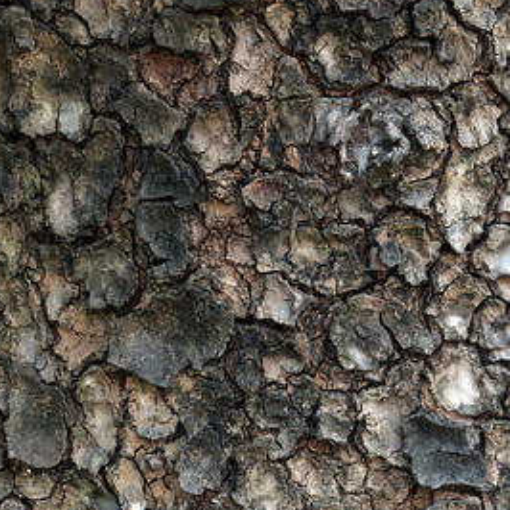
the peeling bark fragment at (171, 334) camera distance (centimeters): 54.4
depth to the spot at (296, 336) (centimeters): 54.4
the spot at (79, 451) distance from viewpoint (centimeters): 55.0
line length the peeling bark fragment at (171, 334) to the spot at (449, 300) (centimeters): 10.4
